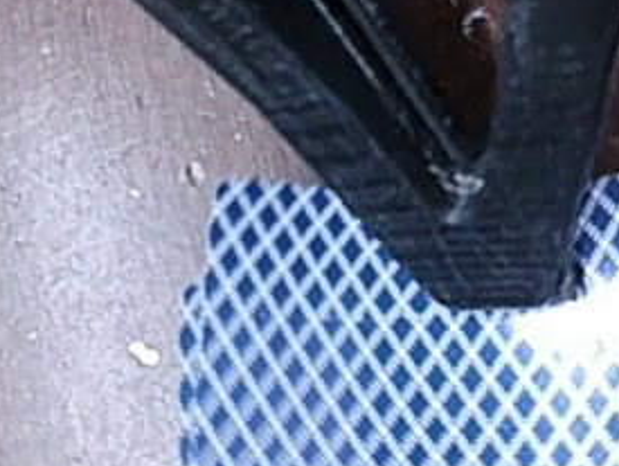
What depth does the camera see the point at <293, 320> at? A rough figure will do.
around 9 cm
Please report the distance between the lens and the point at <568, 172>. A rough figure will do.
around 7 cm
In this image, which is closer: the point at <140, 100> or the point at <617, 361>?
the point at <617, 361>
For the log: distance between the point at <140, 100> and the point at <617, 361>? A rough figure will do.
around 8 cm
What's the range from the camera to the point at <219, 34>? A rough figure will do.
around 7 cm
Depth estimate for the point at <550, 104>, please. A rough figure will do.
around 7 cm
